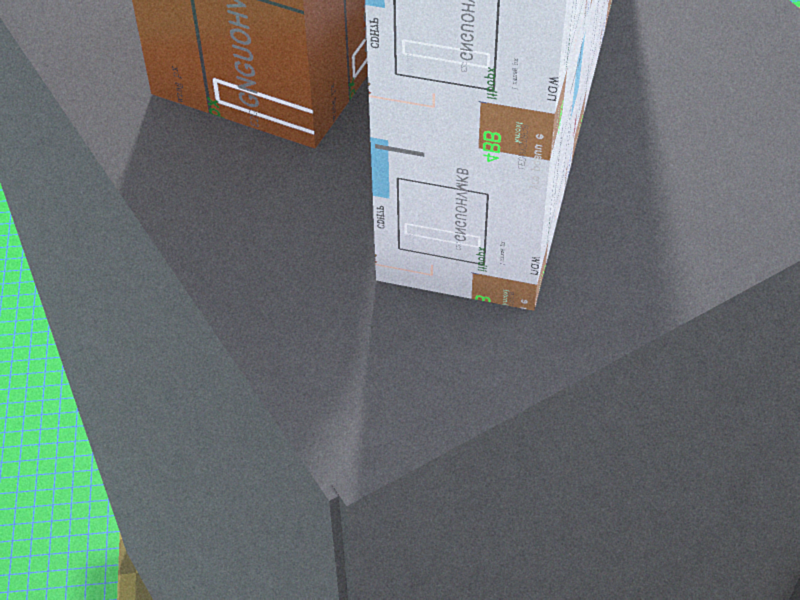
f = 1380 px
Which of the spot at pixel (112,527) and the spot at pixel (677,111) is at the greater distance from the camera? spot at pixel (112,527)
Which of the spot at pixel (707,99) and the spot at pixel (106,483) is at the greater distance from the camera? spot at pixel (106,483)
Which of the spot at pixel (249,474) and the spot at pixel (137,562) is at the greater distance from the camera? spot at pixel (137,562)
How far does the camera sit from the spot at pixel (537,118) (metres)? Leave out the unit. 0.401
How far from the spot at pixel (677,111) is the spot at pixel (112,527) (metres)? Leave out the unit. 1.564
What is the direct line distance between the spot at pixel (537,118) and the spot at pixel (137,562) (metres)? Leave out the unit. 0.812
